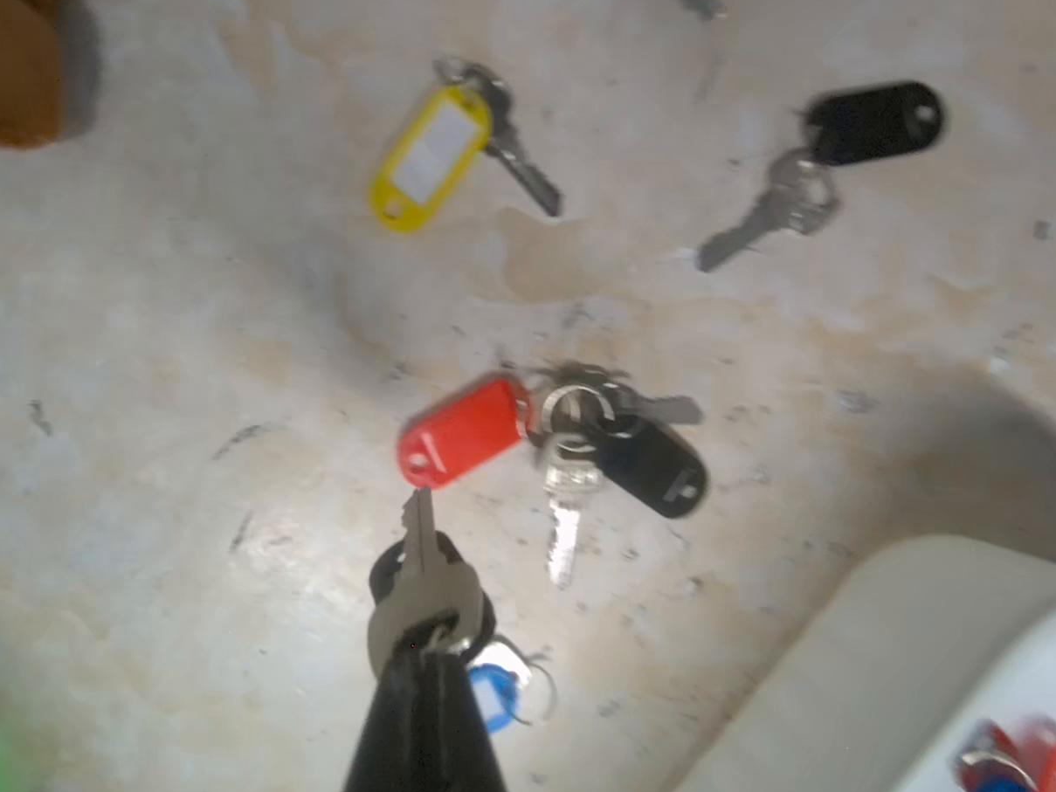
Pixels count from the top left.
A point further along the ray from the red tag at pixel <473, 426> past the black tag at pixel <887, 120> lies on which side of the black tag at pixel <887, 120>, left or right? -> Right
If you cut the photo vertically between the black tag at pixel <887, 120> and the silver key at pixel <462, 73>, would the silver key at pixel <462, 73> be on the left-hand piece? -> Yes
